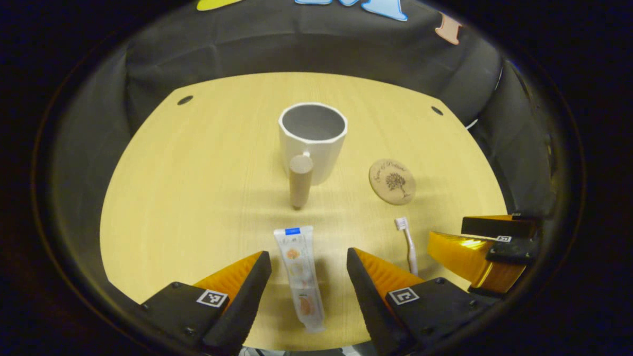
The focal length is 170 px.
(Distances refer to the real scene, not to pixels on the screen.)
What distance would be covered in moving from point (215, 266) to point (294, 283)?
11.2cm

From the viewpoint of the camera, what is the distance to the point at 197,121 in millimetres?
334

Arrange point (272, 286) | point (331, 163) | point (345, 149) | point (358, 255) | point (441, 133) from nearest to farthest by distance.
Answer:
point (358, 255) → point (272, 286) → point (331, 163) → point (345, 149) → point (441, 133)

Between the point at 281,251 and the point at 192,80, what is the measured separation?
828 mm

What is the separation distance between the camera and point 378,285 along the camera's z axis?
0.265 feet

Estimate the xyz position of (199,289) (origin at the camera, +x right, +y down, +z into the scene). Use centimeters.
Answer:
(-6.7, 7.4, 5.8)

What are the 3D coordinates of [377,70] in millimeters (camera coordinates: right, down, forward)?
(249, -486, 509)

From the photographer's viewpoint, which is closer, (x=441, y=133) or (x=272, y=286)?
(x=272, y=286)

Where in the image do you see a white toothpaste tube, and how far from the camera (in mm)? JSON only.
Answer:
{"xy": [301, 275], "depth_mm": 179}

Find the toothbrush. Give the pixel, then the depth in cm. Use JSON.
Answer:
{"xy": [407, 245], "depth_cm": 22.3}

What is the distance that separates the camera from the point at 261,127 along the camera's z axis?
12.92 inches

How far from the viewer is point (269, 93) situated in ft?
1.365

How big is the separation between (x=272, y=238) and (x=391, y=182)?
0.747ft

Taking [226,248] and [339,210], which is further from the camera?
[339,210]

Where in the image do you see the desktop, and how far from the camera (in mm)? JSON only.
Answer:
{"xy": [196, 201], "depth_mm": 221}

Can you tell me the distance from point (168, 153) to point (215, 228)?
0.250 metres

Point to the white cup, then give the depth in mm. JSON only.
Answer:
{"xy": [312, 142], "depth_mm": 181}

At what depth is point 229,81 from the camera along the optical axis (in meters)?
0.471

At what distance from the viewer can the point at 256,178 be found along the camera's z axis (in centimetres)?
25.8

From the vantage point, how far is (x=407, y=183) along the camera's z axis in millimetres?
290

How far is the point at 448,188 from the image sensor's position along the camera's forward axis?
0.990ft
